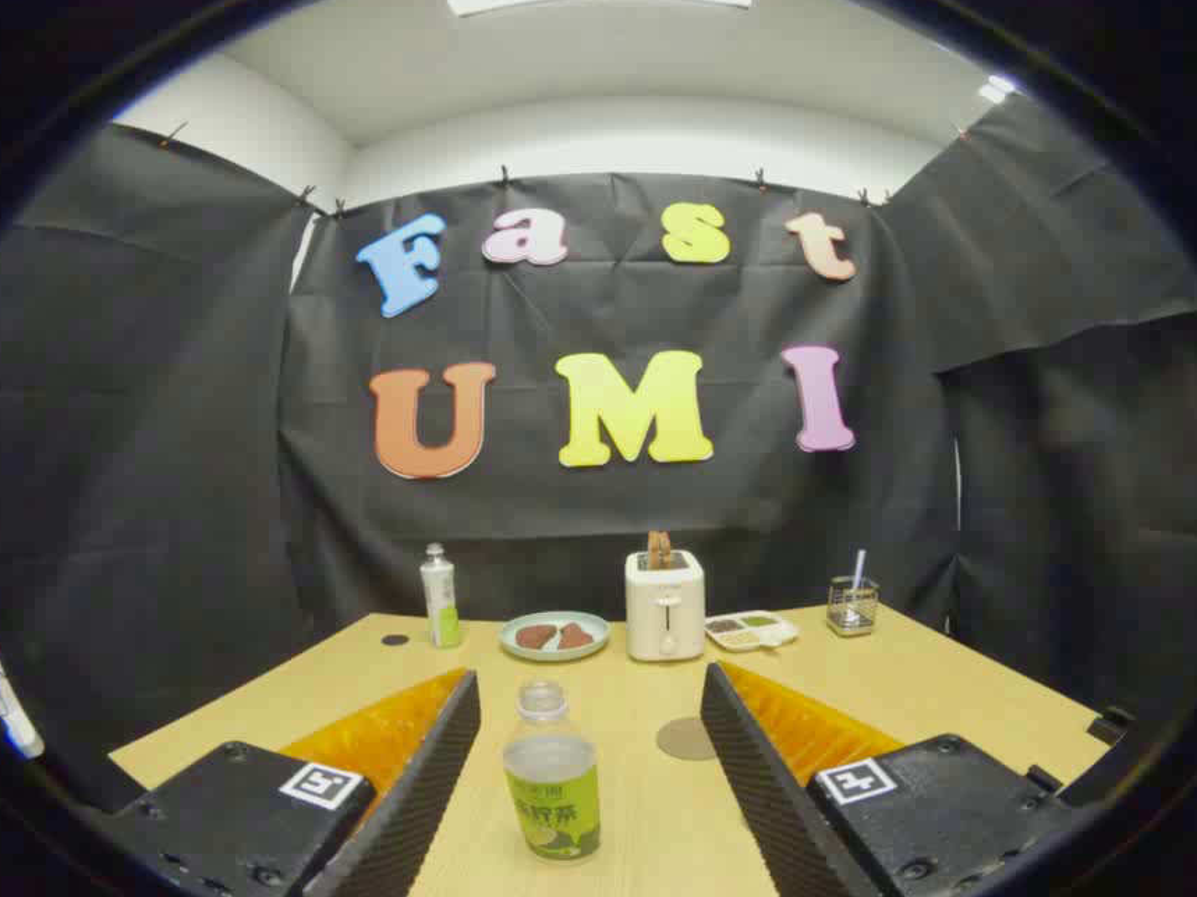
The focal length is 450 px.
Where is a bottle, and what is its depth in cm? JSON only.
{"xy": [553, 769], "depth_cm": 20.5}
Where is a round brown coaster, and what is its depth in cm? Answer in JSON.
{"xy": [683, 738], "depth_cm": 41.6}
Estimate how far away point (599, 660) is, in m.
0.667
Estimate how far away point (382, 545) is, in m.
0.937
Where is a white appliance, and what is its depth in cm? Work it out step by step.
Location: (665, 592)
Opposite edges: (627, 607), (702, 603)
Size in pixels = √((702 - 627)² + (607 - 603)²) = 75 px
Real size ≈ 11.4 cm
Distance = focal length × real size / size in pixels = 450 × 11.4 / 75 = 68.4 cm
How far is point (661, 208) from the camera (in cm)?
98.9
